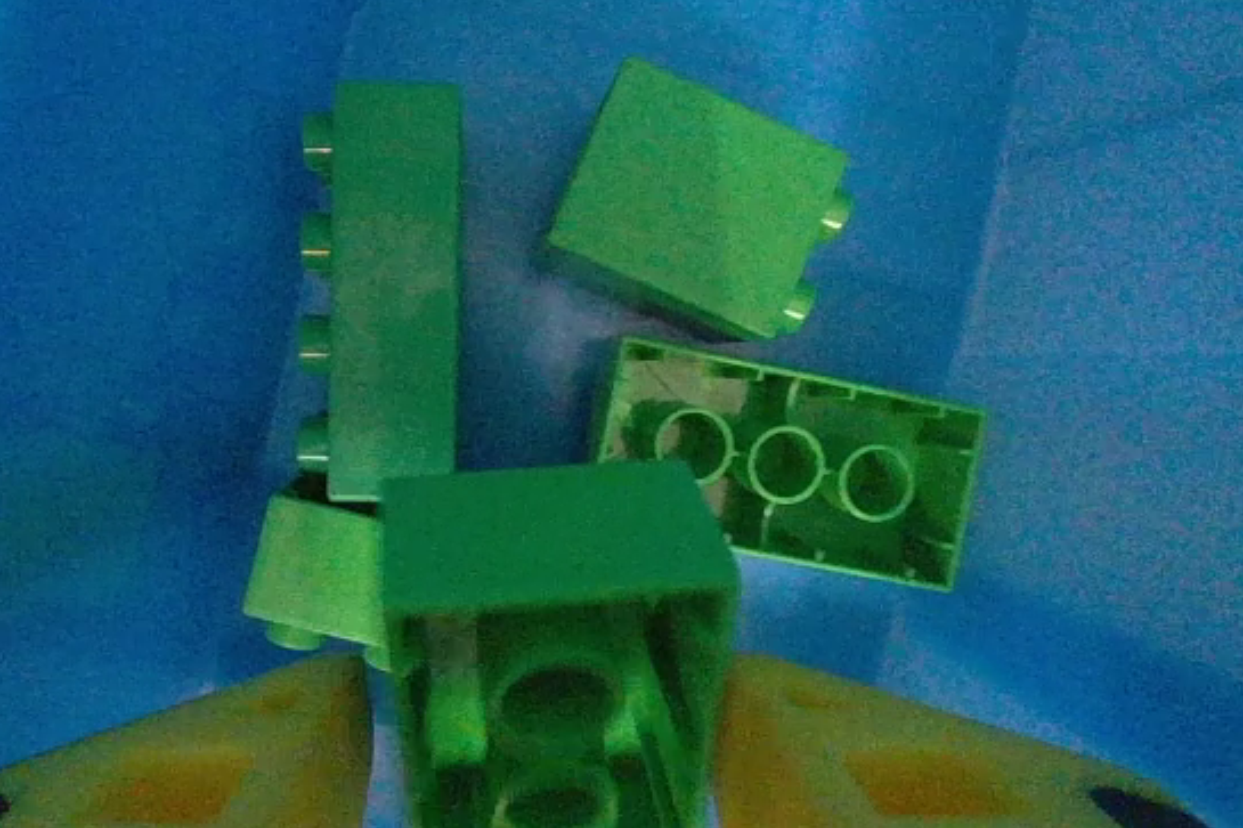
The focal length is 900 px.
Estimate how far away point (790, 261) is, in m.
0.137
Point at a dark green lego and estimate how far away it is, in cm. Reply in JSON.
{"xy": [833, 473], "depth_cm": 15.1}
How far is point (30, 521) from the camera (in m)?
0.081
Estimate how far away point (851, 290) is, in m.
0.170
